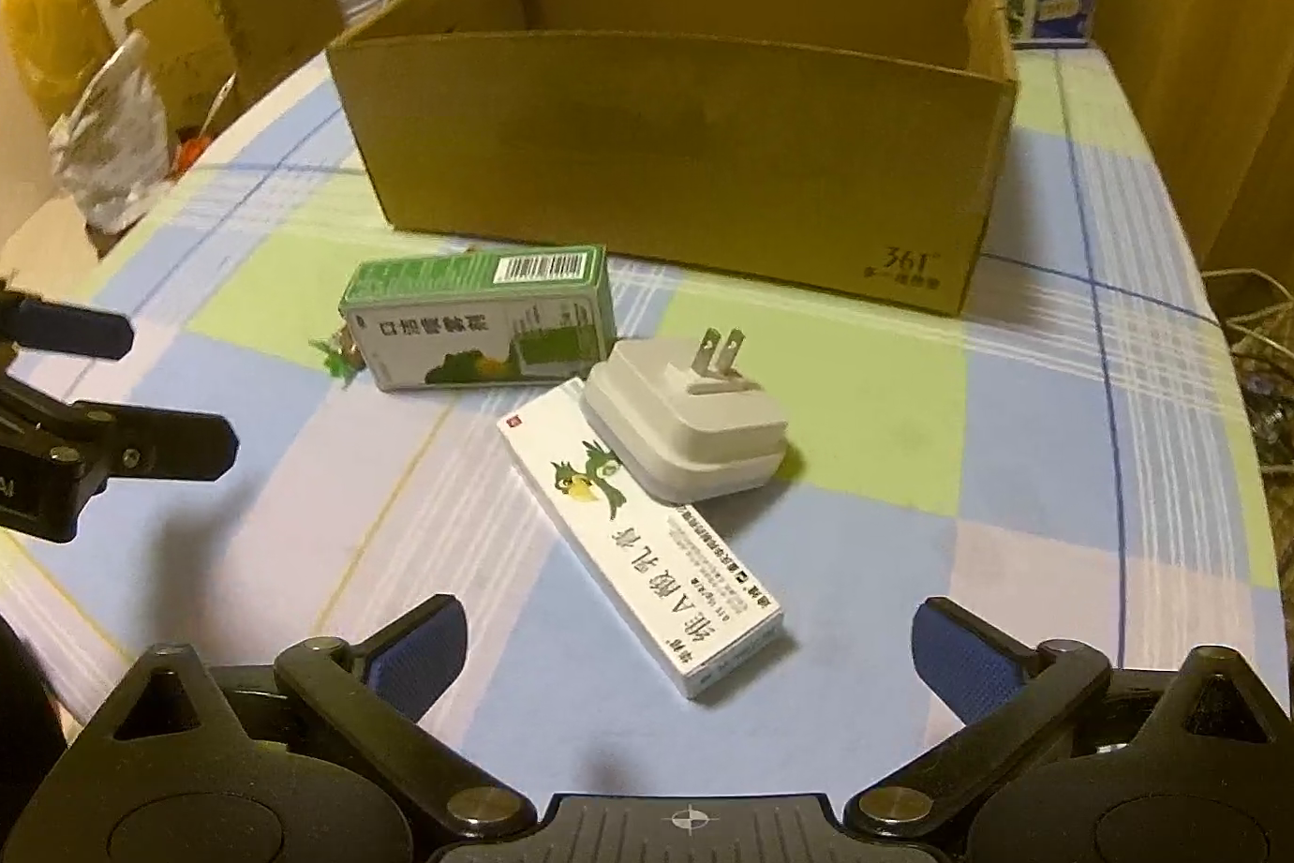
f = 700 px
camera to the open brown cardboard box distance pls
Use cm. 30 centimeters
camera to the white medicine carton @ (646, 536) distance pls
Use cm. 23 centimeters
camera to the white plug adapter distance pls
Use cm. 23 centimeters
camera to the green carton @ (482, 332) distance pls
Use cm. 28 centimeters
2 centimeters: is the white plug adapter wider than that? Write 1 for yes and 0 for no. 1
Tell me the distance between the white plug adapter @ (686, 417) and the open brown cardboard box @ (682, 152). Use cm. 14 centimeters
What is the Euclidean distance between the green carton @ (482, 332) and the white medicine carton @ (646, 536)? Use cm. 12 centimeters
